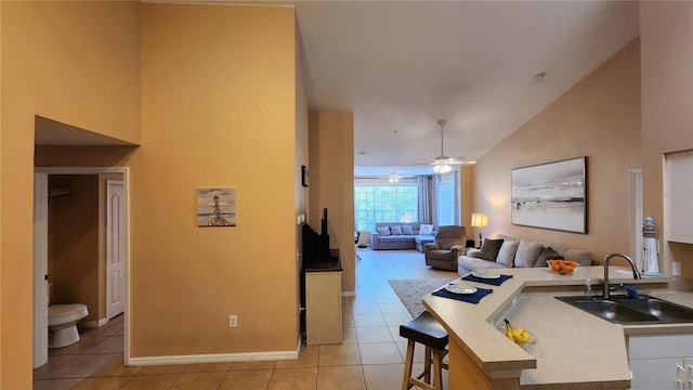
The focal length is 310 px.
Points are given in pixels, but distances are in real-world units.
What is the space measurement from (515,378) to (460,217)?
793 centimetres

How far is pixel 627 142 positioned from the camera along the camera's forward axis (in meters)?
3.89

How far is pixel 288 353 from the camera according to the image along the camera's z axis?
119 inches

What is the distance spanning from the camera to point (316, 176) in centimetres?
511

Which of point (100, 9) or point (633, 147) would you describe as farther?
point (633, 147)

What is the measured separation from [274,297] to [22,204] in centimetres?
194

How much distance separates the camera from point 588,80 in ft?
14.4

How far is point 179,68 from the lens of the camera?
2984mm

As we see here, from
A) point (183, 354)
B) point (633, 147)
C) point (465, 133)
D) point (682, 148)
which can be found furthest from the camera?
point (465, 133)

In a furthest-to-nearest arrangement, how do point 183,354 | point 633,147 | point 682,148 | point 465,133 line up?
point 465,133 > point 633,147 > point 183,354 > point 682,148

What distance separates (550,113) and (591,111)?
2.56 feet

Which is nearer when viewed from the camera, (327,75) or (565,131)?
(327,75)

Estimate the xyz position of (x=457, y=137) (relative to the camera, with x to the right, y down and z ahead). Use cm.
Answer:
(229, -120, 641)

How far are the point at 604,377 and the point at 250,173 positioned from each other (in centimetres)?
281

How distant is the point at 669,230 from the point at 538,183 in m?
3.22

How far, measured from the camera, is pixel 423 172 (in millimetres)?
10828

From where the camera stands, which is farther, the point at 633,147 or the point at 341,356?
the point at 633,147

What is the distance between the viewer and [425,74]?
4113 mm

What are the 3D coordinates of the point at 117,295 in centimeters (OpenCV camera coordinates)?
(-310, 135, 419)

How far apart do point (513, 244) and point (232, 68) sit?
17.6ft

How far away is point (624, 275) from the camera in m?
2.34

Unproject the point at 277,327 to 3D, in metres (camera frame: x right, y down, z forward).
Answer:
(-0.67, 1.29, 3.01)

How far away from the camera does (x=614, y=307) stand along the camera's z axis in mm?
2059
